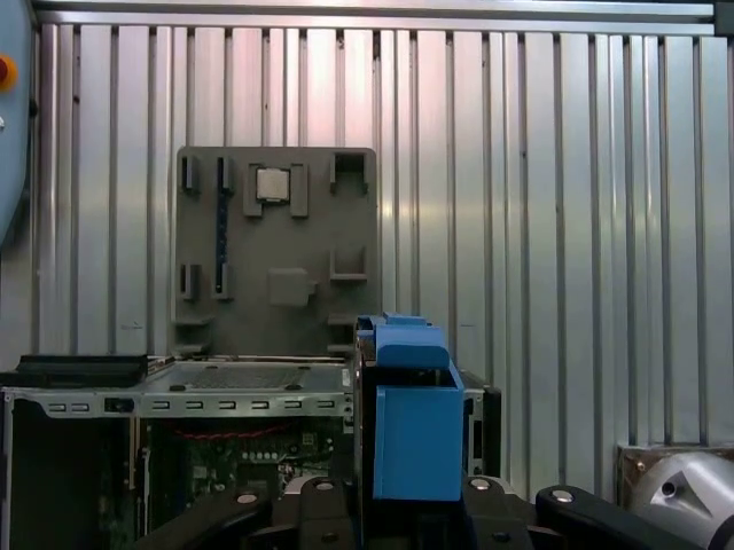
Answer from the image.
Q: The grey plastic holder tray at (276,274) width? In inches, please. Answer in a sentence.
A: I'd put it at 8.3 inches.
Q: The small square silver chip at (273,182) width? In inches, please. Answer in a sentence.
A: I'd put it at 1.2 inches.
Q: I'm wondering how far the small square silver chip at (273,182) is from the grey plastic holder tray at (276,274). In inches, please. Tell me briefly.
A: roughly 6.5 inches
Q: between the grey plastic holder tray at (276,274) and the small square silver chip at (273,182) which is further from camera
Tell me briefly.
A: Looks like the small square silver chip.
